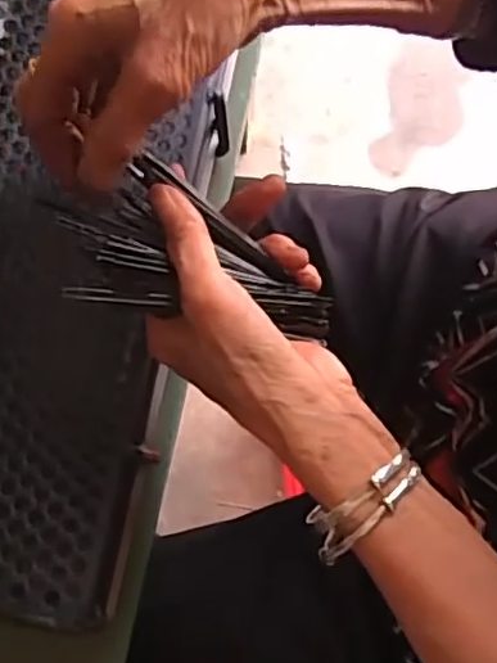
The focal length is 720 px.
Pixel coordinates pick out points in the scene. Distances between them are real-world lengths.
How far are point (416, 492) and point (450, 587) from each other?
41mm

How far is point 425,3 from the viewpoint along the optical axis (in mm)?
346

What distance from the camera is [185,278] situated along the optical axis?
323mm

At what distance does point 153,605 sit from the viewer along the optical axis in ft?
1.655

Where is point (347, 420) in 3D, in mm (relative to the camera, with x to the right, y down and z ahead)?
(43, 39, 311)

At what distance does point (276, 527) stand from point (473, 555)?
252 mm

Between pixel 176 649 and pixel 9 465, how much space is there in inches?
8.38

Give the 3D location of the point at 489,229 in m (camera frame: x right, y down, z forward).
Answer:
(0.172, -0.072, 0.512)

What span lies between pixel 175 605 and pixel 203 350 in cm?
26.7

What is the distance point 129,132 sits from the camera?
0.315 m

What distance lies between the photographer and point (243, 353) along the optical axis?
0.307m

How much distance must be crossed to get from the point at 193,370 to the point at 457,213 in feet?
0.957

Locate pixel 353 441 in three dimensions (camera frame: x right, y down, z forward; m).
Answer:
(0.045, 0.047, 0.308)

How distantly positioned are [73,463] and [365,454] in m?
0.152

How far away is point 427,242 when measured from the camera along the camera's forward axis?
0.531 meters

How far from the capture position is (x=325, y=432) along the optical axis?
0.304 m

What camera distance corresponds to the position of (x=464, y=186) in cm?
117.6

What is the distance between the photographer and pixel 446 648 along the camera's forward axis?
0.960ft
